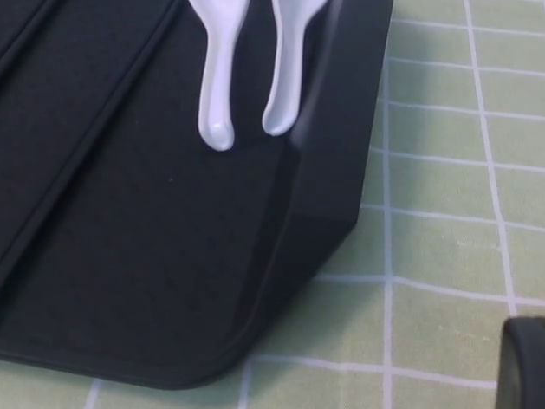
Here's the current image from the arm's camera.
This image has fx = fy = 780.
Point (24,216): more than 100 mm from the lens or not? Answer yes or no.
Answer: Yes.
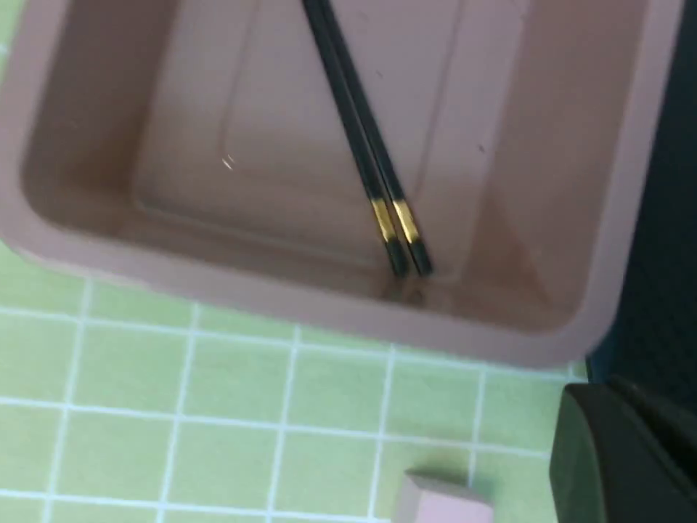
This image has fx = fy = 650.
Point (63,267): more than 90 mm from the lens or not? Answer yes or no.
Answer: Yes.
